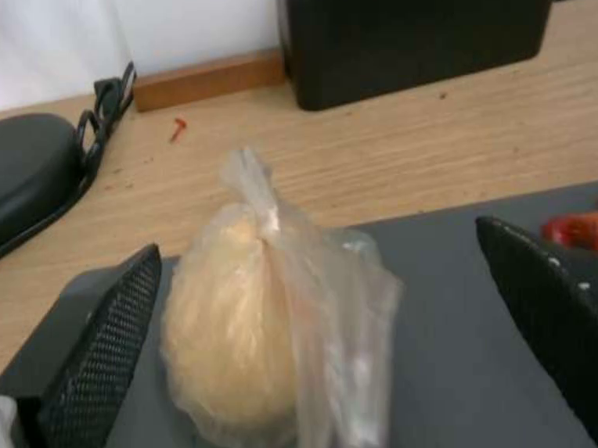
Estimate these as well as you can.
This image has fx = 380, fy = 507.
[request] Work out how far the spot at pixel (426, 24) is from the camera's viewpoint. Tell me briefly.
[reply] About 0.31m from the camera.
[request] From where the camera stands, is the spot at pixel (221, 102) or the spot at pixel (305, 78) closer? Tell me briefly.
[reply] The spot at pixel (305, 78).
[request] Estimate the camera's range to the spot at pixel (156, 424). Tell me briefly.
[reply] Approximately 0.17m.
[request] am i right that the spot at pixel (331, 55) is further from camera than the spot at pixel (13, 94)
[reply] no
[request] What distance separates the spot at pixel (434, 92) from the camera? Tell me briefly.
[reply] It's 0.35m away.
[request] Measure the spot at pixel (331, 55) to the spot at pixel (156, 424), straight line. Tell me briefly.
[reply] It comes to 0.24m.
